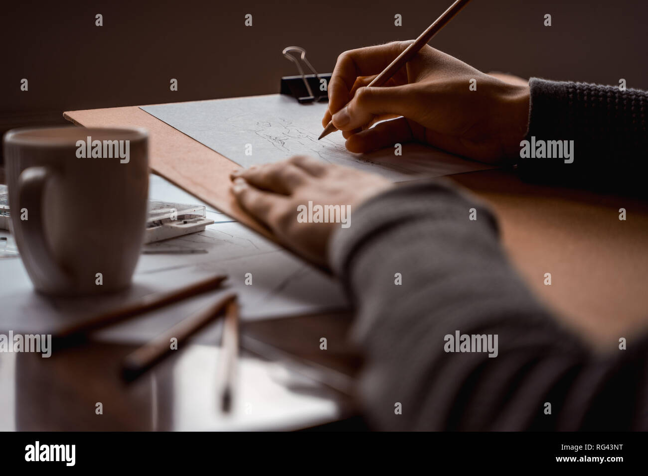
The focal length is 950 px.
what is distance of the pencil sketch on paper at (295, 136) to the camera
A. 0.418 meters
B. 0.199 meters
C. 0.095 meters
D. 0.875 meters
D
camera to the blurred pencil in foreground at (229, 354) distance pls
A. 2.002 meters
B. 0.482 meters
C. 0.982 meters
B
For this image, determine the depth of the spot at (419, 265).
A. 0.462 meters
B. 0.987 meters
A
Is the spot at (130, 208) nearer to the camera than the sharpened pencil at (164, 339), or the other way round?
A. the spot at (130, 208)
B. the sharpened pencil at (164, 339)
B
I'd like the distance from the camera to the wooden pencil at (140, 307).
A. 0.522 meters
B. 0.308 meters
A
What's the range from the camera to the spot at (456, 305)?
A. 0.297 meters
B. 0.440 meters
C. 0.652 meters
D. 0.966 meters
B
